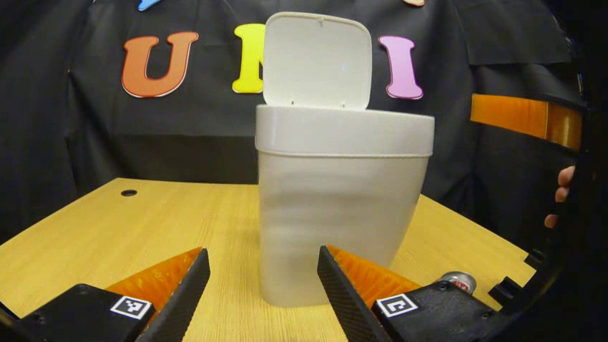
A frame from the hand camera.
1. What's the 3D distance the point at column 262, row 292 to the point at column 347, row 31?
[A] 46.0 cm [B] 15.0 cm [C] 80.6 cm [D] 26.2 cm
[A]
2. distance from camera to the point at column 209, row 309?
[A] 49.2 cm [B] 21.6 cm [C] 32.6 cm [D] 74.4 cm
[B]
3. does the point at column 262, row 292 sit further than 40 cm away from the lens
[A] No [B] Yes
[A]
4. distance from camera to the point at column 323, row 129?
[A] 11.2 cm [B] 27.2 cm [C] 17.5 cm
[C]
